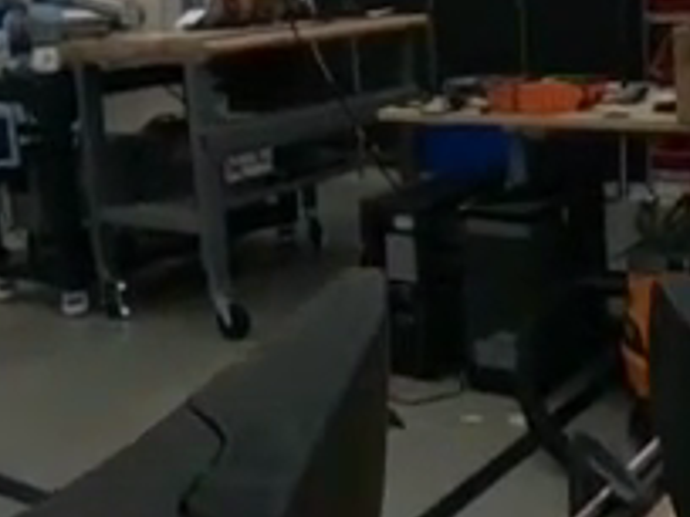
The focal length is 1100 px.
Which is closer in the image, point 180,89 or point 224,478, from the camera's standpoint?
point 224,478

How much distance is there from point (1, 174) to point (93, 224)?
479 mm

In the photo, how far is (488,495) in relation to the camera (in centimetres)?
255.3

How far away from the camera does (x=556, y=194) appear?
10.202 feet

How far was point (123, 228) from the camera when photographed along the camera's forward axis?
4066 millimetres

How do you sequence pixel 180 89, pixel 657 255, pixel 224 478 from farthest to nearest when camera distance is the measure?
1. pixel 180 89
2. pixel 657 255
3. pixel 224 478

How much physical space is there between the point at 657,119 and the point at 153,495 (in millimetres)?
2860

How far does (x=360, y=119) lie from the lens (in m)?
4.040

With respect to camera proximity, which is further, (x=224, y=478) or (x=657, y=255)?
(x=657, y=255)

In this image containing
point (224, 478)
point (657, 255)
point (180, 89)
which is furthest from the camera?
point (180, 89)

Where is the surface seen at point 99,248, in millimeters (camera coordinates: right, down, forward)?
(-876, -47, 4062)

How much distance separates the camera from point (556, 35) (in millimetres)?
4814

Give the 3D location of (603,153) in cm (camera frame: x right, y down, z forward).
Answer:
(82.3, -33.4, 341.1)

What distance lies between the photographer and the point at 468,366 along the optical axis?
3.153m

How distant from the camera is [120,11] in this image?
4.140m

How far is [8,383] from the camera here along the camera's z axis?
3543 mm

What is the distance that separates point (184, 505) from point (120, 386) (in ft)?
11.294

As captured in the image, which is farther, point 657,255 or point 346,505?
point 657,255

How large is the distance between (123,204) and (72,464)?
4.444ft

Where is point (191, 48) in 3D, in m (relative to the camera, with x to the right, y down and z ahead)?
(-0.503, -0.697, 3.624)

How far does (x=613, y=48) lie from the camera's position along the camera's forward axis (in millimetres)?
4652

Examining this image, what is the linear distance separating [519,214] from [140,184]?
1.628m

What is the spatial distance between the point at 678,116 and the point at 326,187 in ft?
7.288
